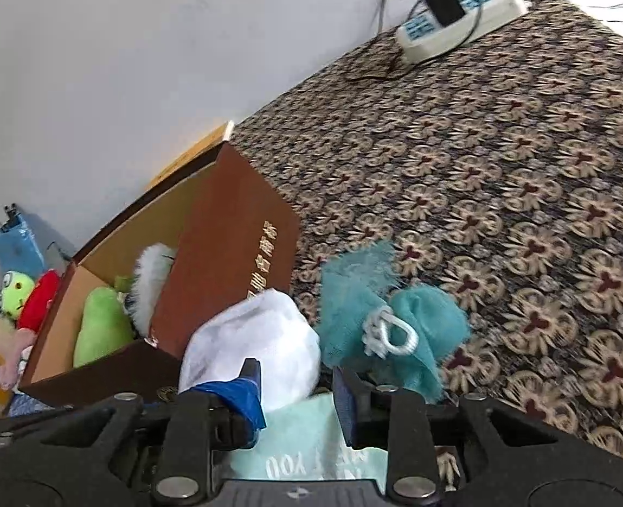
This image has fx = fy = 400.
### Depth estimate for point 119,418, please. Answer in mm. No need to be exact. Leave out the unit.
75

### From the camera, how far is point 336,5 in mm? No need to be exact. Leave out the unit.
566

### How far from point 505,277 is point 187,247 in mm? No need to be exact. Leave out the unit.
204

